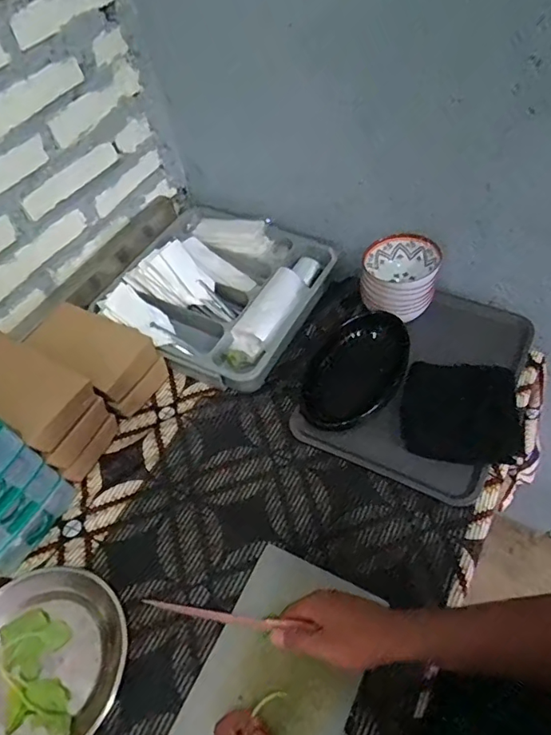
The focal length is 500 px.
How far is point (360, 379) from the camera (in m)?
0.769
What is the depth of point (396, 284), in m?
0.764
